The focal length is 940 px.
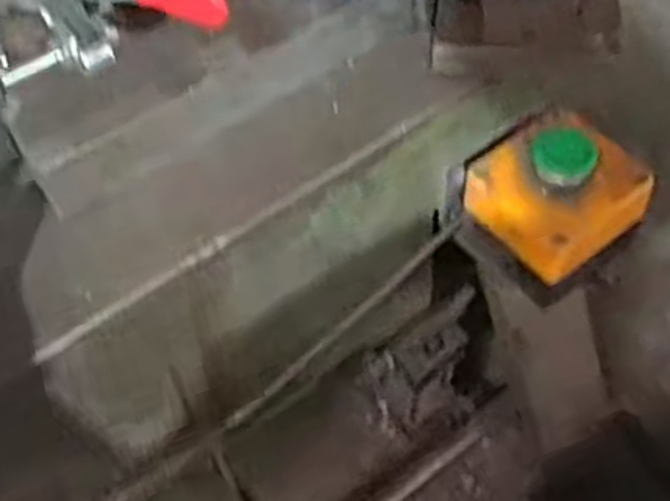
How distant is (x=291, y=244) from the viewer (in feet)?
1.60

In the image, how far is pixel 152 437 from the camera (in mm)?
538

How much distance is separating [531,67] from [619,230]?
0.10 metres

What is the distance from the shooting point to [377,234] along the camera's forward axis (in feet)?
1.78

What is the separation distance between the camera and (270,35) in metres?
0.48

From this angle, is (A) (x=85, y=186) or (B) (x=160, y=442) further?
(B) (x=160, y=442)

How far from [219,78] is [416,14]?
129 mm

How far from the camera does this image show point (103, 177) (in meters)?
0.46

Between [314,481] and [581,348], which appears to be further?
[314,481]

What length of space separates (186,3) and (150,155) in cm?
8.7

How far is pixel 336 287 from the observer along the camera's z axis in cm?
55.5

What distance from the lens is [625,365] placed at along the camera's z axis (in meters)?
1.32

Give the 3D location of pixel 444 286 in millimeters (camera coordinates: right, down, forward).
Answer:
(95, 29, 831)

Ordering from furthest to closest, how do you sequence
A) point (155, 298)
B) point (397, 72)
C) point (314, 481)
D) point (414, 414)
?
point (314, 481)
point (414, 414)
point (397, 72)
point (155, 298)

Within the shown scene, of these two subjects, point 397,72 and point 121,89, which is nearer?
point 121,89

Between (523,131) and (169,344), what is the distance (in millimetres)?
229

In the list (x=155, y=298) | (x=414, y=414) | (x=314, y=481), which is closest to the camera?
(x=155, y=298)

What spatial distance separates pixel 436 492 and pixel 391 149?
2.674 ft

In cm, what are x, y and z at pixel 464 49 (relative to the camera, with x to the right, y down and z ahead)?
(7.0, -10.9, 49.7)

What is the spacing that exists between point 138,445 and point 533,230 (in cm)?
24.8

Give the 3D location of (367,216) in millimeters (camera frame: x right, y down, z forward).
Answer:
(18, -20, 526)

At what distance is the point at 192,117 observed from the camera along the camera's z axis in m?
0.46

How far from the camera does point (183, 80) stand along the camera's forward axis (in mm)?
457
